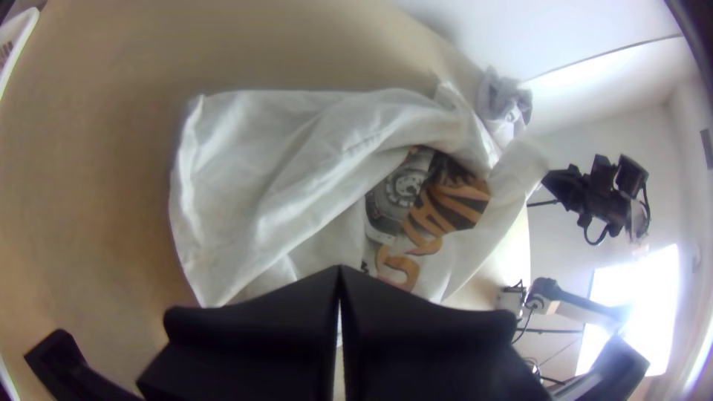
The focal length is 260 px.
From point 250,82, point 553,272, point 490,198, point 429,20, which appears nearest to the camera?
point 250,82

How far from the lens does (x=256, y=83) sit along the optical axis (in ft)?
0.82

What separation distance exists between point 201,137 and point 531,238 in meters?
1.66

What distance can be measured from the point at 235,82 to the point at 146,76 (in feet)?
0.33

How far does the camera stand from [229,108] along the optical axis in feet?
0.67

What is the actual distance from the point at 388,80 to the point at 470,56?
669 mm

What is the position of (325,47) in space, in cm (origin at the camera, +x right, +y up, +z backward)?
(-1.8, 22.1, -31.1)

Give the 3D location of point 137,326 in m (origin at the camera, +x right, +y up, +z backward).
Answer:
(-0.177, -0.107, -0.155)

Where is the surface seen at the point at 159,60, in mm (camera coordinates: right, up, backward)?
(-190, 153, -189)

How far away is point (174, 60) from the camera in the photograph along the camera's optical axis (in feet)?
0.65

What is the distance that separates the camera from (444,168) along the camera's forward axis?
14.26 inches

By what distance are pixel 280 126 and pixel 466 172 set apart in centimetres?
32.2

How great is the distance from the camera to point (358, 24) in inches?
14.17

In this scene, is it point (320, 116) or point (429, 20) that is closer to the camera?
point (320, 116)

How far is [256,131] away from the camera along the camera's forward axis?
0.730 feet

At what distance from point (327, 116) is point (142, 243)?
0.702 ft

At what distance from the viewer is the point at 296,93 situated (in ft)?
0.90

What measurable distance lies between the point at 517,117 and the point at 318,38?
0.54m

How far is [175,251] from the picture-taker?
18.8 cm

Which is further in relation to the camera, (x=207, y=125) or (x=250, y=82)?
(x=250, y=82)

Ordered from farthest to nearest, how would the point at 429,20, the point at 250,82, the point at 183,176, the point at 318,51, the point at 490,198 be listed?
1. the point at 429,20
2. the point at 490,198
3. the point at 318,51
4. the point at 250,82
5. the point at 183,176

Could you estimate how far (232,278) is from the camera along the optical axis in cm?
17.0

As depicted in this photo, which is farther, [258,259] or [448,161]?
[448,161]
